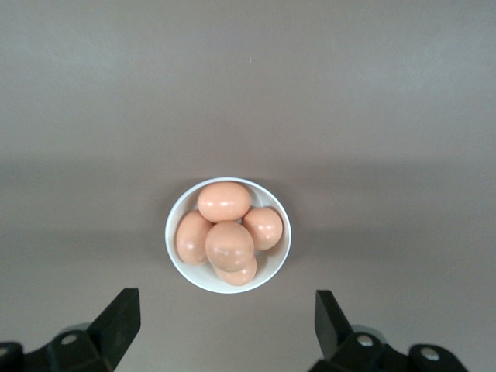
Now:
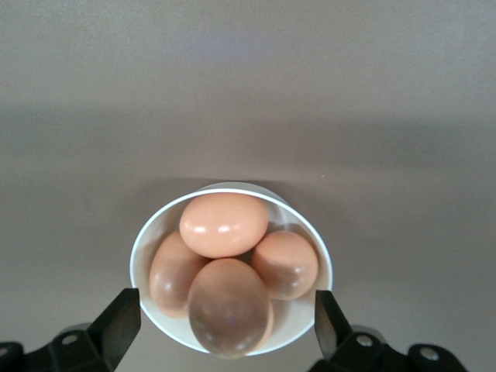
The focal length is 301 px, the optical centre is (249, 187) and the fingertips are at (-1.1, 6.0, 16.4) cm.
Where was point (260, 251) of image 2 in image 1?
[247, 219]
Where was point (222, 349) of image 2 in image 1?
[227, 279]
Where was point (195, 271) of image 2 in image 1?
[207, 232]
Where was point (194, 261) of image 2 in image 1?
[206, 226]
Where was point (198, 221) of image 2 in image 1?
[208, 199]
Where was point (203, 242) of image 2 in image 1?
[211, 212]
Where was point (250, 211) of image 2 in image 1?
[240, 193]
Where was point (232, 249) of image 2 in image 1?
[230, 217]
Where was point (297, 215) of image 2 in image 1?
[270, 195]
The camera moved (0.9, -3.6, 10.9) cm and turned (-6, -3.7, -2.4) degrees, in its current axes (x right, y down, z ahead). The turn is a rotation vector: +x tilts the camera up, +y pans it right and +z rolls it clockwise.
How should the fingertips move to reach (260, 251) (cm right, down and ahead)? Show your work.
Match in image 1: (247, 219)
Lens distortion: small
Without the rotation = (247, 219) rotated by (6, 3.7, 2.4) degrees = (266, 188)
Parallax in y = 188 - 251 = -63 px
Pixels from centre = 188 - 187 = 1 px
Depth = (focal length * move down - pixels from centre * move ahead) / parallax = (301 * (-3.6) - 1 * 10.9) / (-63) = (-1083.6 - 10.9) / (-63) = -1094.5 / (-63) = 17.4 cm
Right of the camera = (x - centre x) * depth / focal length = (260 - 249) * 17.4 / 301 = 0.6 cm
Down from the camera = (y - centre y) * depth / focal length = (251 - 187) * 17.4 / 301 = 3.7 cm
Offset = (right, down, depth) - fingertips = (0.6, 3.7, 17.4) - (-1.1, 6.0, 16.4) = (1.7, -2.3, 1.0) cm
Is that point where the fingertips would close? no
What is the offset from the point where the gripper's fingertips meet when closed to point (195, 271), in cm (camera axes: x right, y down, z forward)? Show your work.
Match in image 1: (207, 232)
Lens distortion: small
Without the rotation = (207, 232) rotated by (6, 3.7, 2.4) degrees = (226, 199)
Parallax in y = 199 - 271 = -72 px
Pixels from centre = 199 - 187 = 12 px
Depth = (focal length * move down - pixels from centre * move ahead) / parallax = (301 * (-3.6) - 12 * 10.9) / (-72) = (-1083.6 - 130.8) / (-72) = -1214.4 / (-72) = 16.9 cm
Right of the camera = (x - centre x) * depth / focal length = (195 - 249) * 16.9 / 301 = -3.0 cm
Down from the camera = (y - centre y) * depth / focal length = (271 - 187) * 16.9 / 301 = 4.7 cm
Offset = (right, down, depth) - fingertips = (-3.0, 4.7, 16.9) - (-1.1, 6.0, 16.4) = (-1.9, -1.3, 0.5) cm
Is that point where the fingertips would close? maybe
